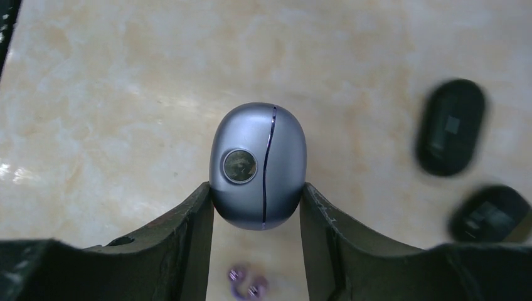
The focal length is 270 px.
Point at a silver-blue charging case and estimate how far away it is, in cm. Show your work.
Location: (258, 164)
Endpoints: (251, 230), (264, 103)
Span in the image = sqrt((264 - 251)^2 + (230 - 103)^2) = 128 px
True span: about 6.1 cm
Distance = focal length * true span / span in the image = 270 * 6.1 / 128 = 12.9 cm
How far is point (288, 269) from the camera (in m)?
0.195
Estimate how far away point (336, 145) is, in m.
0.193
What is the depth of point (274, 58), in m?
0.190
